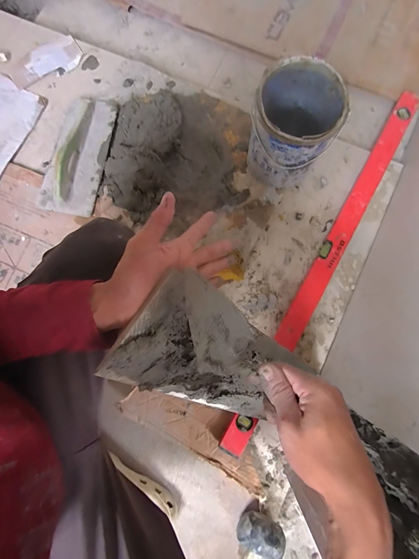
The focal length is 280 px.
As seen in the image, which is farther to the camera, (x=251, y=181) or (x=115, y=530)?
(x=251, y=181)

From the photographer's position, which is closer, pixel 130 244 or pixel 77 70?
pixel 130 244

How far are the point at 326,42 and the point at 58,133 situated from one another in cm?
79.6

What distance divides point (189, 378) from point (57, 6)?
1163 mm

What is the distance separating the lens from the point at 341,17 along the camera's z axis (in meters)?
0.815

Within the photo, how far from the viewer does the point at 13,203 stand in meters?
0.711

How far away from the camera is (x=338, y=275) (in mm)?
663

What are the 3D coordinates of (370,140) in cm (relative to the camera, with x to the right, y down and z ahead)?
(43.5, -37.7, 75.0)

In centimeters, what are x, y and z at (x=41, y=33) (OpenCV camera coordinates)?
(-47.6, -69.6, 78.3)

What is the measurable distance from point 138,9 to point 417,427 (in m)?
1.196

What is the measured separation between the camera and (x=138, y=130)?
28.41 inches

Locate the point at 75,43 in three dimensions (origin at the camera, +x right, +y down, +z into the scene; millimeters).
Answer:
(-373, -657, 771)

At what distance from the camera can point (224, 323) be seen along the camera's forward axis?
322 mm

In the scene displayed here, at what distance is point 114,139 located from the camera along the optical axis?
0.717 metres

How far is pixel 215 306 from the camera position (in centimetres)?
31.8

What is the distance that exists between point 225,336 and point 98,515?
0.885 feet

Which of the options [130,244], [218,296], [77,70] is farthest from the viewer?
[77,70]

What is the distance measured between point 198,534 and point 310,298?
0.564 m

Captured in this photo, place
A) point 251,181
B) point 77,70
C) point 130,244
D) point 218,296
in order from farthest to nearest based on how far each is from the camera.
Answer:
point 77,70
point 251,181
point 218,296
point 130,244

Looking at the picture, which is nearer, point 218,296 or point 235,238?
point 218,296

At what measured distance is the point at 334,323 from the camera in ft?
2.121

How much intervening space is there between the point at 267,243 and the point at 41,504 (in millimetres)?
600

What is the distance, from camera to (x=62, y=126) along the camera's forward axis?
0.722 meters
